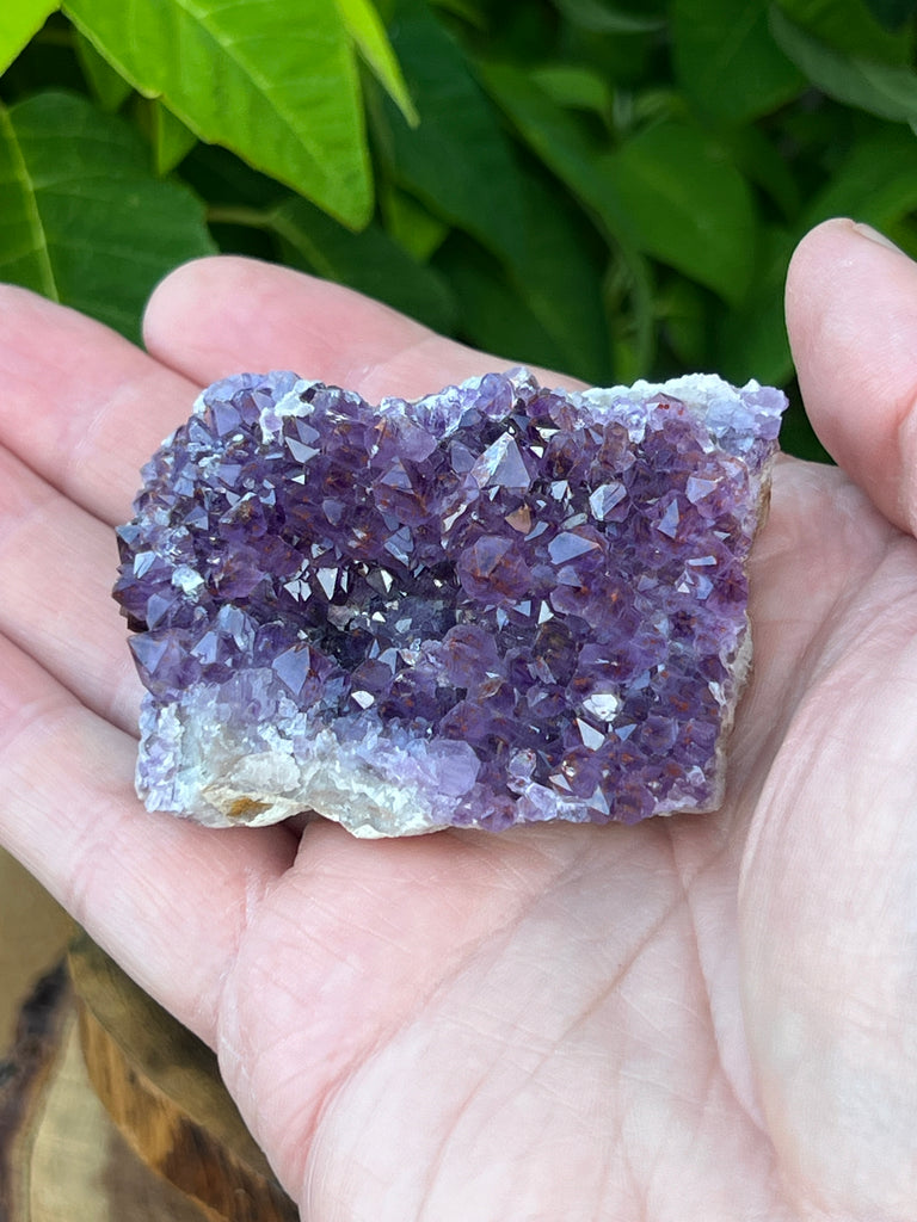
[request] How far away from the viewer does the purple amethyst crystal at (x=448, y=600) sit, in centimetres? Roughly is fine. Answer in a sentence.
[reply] In camera coordinates, the purple amethyst crystal at (x=448, y=600) has a depth of 24 cm.
